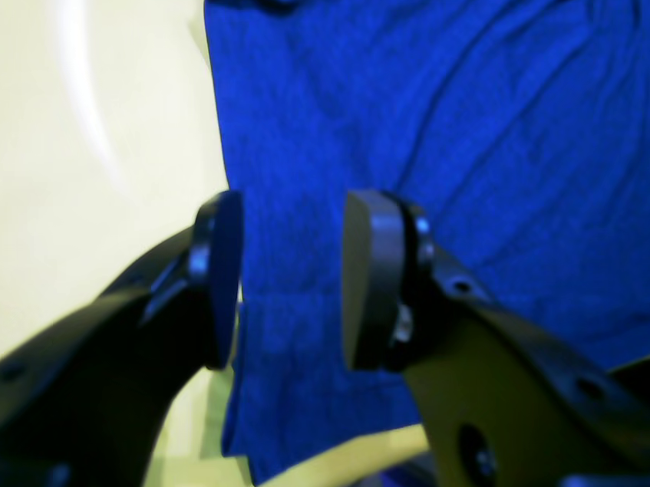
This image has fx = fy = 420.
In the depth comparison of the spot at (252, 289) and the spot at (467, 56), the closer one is the spot at (252, 289).
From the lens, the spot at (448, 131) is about 290 mm away.
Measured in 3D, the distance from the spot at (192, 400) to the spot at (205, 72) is 171 mm.
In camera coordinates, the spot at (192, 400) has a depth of 207 mm.
